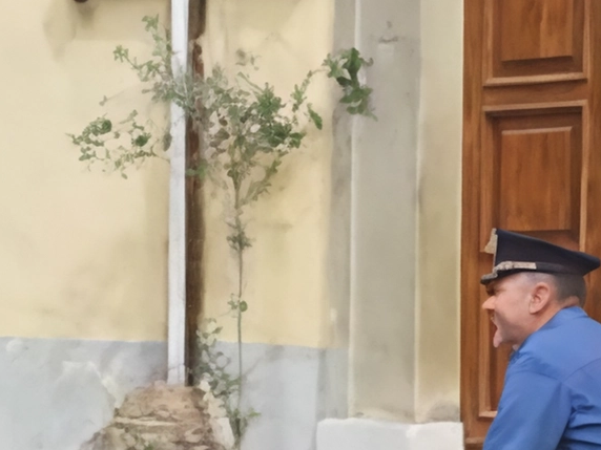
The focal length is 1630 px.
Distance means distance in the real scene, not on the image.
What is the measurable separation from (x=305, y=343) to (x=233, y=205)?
0.60m

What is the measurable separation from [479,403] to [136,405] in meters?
1.31

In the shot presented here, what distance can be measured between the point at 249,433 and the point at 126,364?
2.31 ft

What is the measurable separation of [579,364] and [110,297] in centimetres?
308

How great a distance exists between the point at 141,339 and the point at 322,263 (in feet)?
3.24

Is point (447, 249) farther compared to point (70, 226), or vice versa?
point (70, 226)

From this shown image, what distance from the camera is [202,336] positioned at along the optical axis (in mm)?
6177

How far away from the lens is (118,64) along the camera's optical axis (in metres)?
6.52

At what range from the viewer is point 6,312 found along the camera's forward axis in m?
6.99

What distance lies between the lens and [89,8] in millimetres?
6640

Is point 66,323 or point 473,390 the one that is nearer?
point 473,390

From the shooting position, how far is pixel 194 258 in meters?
6.21

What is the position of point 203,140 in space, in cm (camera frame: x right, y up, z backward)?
(-37, 32, -615)

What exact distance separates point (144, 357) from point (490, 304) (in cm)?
263

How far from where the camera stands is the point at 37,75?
269 inches

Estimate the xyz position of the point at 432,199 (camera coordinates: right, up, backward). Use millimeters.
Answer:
(451, 87, -5629)

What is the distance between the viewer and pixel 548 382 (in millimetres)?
3807

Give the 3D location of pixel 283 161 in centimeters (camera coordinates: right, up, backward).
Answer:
(-6, 23, -594)

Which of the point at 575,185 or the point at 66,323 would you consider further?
the point at 66,323

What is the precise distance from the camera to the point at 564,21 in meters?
5.46

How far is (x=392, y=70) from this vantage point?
5.62m
